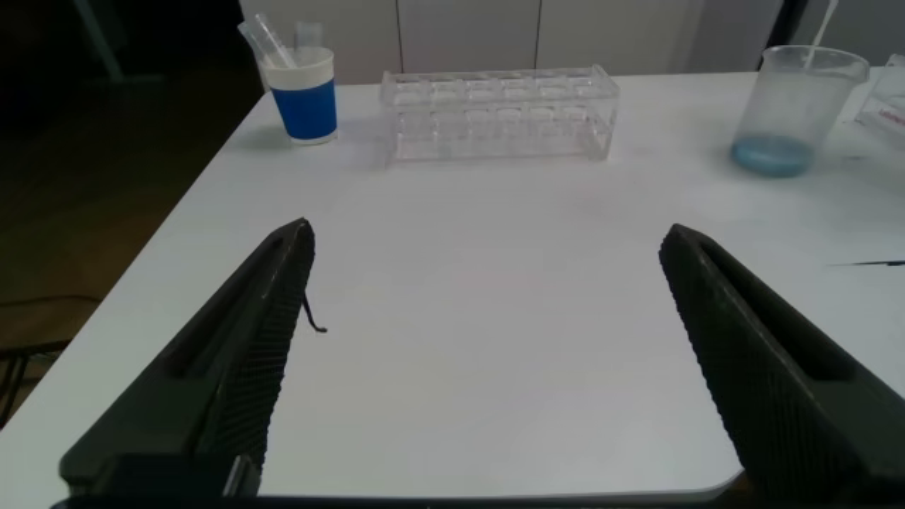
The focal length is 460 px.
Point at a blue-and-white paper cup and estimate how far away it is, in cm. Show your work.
Location: (303, 84)
Endpoints: (297, 52), (302, 144)
Size in the image = sqrt((302 - 297)**2 + (144 - 52)**2) = 92 px
True size ~ 10.2 cm
Depth = focal length * true size / size in the image = 460 * 10.2 / 92 = 51.0 cm
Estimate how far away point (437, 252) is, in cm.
37.7
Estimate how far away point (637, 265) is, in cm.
35.8
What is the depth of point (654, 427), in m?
0.256
